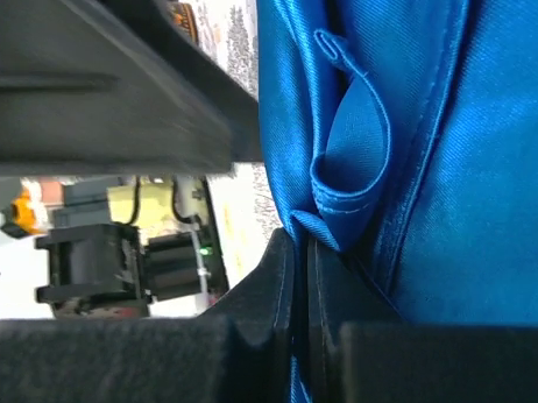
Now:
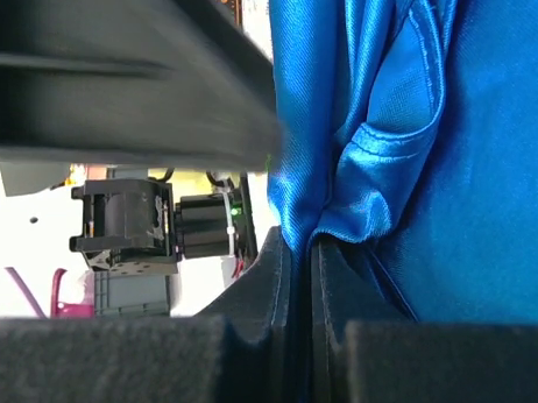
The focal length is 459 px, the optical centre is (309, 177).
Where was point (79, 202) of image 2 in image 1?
[44, 251]
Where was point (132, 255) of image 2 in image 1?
[101, 301]
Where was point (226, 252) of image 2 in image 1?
[198, 291]
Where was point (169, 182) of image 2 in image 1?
[135, 225]
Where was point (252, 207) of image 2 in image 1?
[221, 246]
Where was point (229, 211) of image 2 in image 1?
[199, 250]
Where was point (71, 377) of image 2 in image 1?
on the gripper
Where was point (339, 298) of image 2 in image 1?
on the gripper
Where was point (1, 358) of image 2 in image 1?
on the gripper
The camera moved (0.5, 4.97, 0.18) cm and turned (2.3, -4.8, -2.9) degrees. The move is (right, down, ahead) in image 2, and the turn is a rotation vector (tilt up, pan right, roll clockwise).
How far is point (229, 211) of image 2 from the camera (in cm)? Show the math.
Same point in image 1: (199, 250)
Lens distortion: small
Without the rotation = (199, 250) rotated by (-2.3, 4.8, 2.9) degrees = (234, 263)
Disparity in y = 263 − 211 = 52 px
Pixels from centre = 263 − 177 = 86 px
Depth = (focal length × move down − pixels from centre × move ahead) ÷ disparity = (459 × 4.97 − 86 × 0.18) ÷ 52 = (2281.23 − 15.48) ÷ 52 = 2265.75 ÷ 52 = 43.6 cm
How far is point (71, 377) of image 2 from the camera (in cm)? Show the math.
Same point in image 1: it moves with the camera, so can't triangulate
Depth by eye ≈ 3.1 cm
